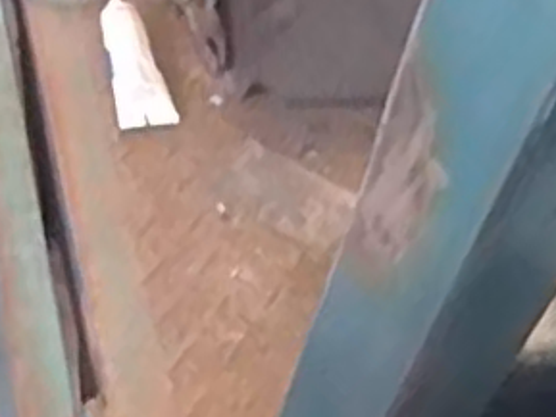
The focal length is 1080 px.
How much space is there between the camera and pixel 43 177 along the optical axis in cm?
89.1

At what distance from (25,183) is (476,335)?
67.9cm

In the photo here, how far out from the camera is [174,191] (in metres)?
0.899

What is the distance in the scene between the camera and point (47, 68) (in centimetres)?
96.4

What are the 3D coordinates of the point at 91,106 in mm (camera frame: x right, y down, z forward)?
(-164, -90, 939)

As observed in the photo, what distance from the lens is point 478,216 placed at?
0.764 ft

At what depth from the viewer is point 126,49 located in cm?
98.6

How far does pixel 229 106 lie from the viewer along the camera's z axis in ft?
3.187

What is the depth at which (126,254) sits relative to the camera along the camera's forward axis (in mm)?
846

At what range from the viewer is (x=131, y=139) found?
926 millimetres

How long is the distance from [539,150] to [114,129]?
2.433 ft

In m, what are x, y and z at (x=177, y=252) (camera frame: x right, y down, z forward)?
(-0.079, 0.035, 0.855)

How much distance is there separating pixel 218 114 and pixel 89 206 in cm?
16.0

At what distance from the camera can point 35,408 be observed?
76.9 centimetres

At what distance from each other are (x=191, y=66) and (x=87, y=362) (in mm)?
329

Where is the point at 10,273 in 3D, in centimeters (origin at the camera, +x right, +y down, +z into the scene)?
(-21.2, 5.2, 84.6)

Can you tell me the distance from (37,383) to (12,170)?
214mm
